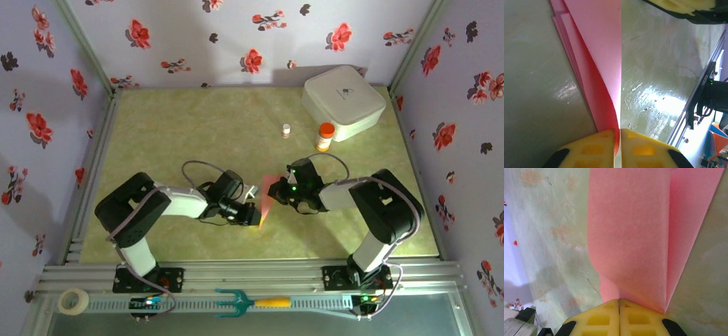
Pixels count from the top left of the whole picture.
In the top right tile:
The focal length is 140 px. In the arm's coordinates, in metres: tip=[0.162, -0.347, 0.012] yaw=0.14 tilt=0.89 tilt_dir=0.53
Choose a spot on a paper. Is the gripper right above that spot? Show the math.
Paper: at (598, 52)
Where the gripper would land: (615, 125)
Gap right in the image ≈ -0.015 m
Gap up in the image ≈ 0.051 m
Image right, in the arm's axes = (cos(yaw), sin(yaw)) = (cos(0.14), sin(0.14)) = (0.990, 0.140)
Image up, in the arm's axes = (-sin(yaw), cos(yaw)) = (-0.140, 0.990)
Move = gap right * image right + gap up * image up = -0.015 * (0.990, 0.140) + 0.051 * (-0.140, 0.990) = (-0.022, 0.048) m
Target = tip + move = (0.162, -0.347) + (-0.022, 0.048) = (0.140, -0.299) m
Distance to move = sqrt((-0.022)^2 + 0.048^2) = 0.053 m
Lined up (within 0.02 m)? 0.053 >= 0.02, so no
